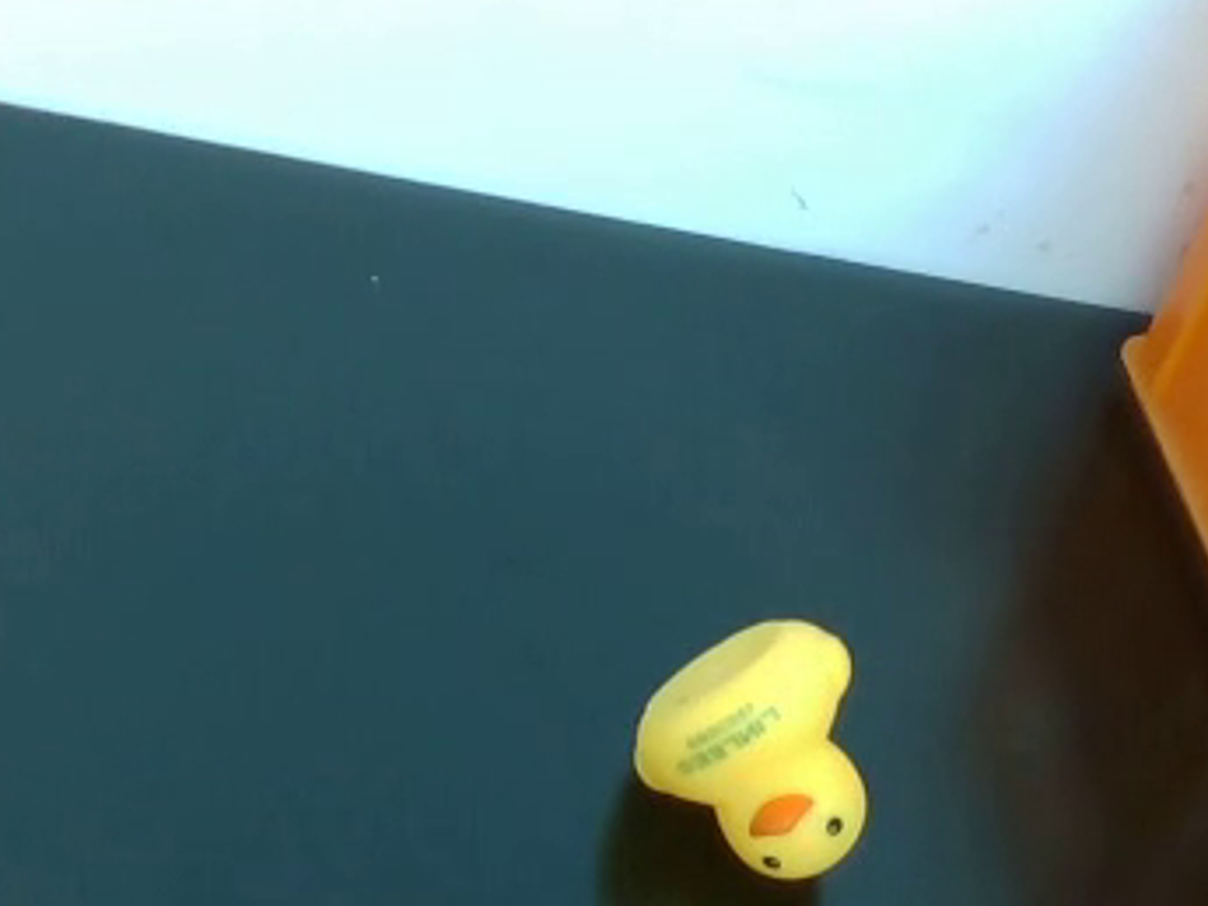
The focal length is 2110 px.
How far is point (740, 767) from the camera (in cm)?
42.2
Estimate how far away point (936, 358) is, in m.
0.609
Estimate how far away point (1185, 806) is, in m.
0.496
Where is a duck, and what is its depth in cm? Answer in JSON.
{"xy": [730, 736], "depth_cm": 42.1}
